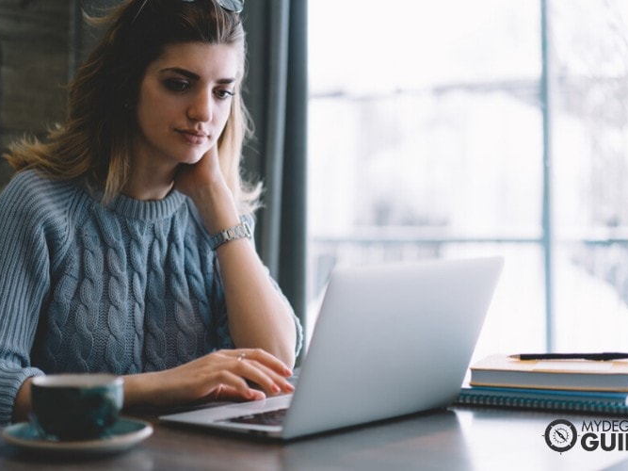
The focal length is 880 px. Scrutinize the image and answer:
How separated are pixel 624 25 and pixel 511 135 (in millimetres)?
461

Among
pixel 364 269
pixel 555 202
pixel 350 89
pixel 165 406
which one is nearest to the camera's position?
pixel 364 269

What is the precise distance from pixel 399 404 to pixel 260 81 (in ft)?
6.01

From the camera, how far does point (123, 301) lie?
5.13ft

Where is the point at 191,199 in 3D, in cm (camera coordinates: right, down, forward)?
(-24, -7, 174)

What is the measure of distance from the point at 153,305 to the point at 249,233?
25 cm

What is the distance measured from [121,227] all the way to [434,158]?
4.62ft

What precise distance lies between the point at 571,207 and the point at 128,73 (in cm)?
141

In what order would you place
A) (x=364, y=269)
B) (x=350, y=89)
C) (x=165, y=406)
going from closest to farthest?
1. (x=364, y=269)
2. (x=165, y=406)
3. (x=350, y=89)

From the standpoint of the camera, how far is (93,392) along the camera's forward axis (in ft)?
2.75

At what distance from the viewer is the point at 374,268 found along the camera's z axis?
37.6 inches

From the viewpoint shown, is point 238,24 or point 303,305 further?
point 303,305

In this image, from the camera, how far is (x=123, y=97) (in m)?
1.67

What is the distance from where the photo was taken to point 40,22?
322cm

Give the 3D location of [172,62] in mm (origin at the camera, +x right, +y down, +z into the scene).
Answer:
(-257, -314, 1592)

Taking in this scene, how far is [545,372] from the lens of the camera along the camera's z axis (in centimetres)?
114

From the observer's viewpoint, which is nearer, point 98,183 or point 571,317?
point 98,183

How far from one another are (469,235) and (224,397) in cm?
173

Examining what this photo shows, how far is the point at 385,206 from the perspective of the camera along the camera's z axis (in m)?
2.98

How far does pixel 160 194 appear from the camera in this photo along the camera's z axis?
1.71 meters

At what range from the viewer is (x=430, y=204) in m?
2.86

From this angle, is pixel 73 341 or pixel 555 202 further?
pixel 555 202

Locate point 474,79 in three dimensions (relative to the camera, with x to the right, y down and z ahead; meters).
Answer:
(0.50, -0.49, 2.75)
